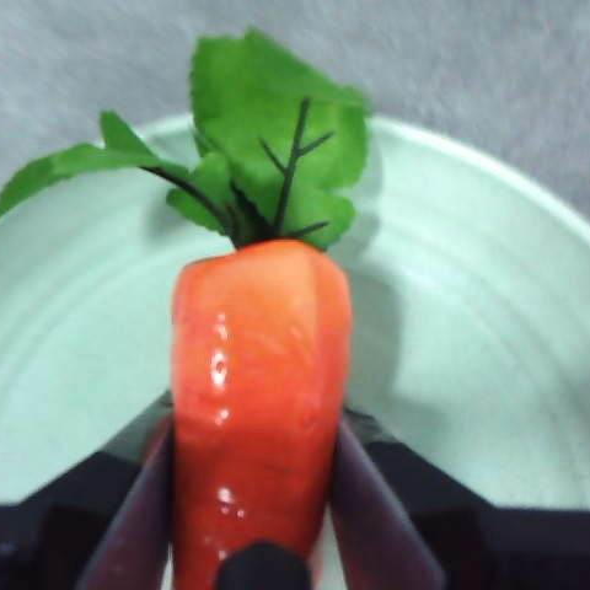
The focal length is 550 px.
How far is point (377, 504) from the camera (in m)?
0.09
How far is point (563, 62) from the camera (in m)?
0.15
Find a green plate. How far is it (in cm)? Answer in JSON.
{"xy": [497, 306], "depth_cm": 13.7}
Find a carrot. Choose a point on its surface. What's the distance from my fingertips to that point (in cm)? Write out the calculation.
Where the fingertips would meet: pixel (254, 400), depth ≈ 13.4 cm
Carrot: pixel (262, 312), depth ≈ 10.0 cm
Forward = object depth − fingertip depth = 10.0 − 13.4 = -3.4 cm
Right of the fingertips ≈ 0.2 cm
Down from the fingertips ≈ -2.2 cm
Total distance = √(forward² + right² + down²) = √((-3.4)² + 0.2² + (-2.2)²) = 4.1 cm
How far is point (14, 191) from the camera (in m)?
0.12
